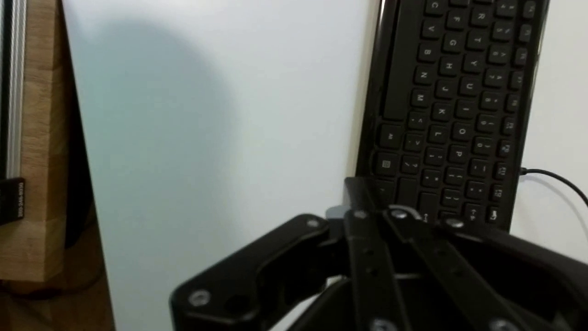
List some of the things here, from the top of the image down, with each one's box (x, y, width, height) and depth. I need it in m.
- black keyboard: [356, 0, 192, 230]; 0.282 m
- wooden board: [0, 0, 73, 282]; 0.309 m

